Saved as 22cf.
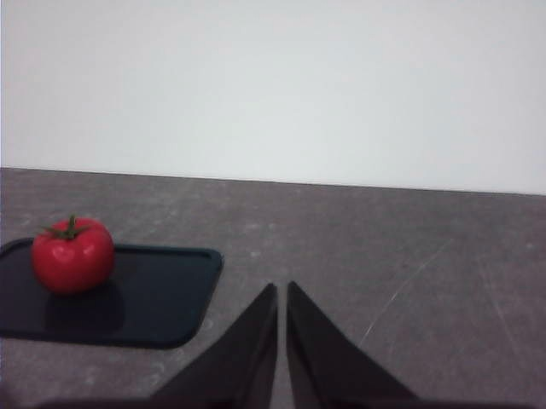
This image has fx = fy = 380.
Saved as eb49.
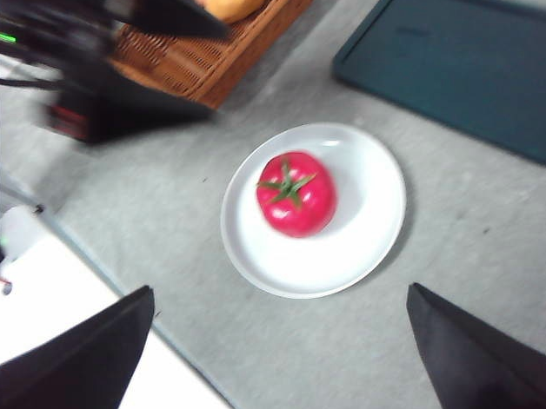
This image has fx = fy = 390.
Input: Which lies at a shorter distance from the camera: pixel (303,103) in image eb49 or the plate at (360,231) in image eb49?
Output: the plate at (360,231) in image eb49
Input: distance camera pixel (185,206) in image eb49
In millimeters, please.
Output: 459 millimeters
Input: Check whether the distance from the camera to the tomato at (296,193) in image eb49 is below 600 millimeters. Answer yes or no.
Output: yes
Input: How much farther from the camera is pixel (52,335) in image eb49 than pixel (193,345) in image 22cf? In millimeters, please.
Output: 109 millimeters
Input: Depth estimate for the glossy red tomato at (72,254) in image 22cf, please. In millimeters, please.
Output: 361 millimeters
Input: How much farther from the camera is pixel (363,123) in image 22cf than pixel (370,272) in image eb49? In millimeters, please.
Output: 321 millimeters
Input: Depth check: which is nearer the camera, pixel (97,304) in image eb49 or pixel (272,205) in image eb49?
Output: pixel (272,205) in image eb49
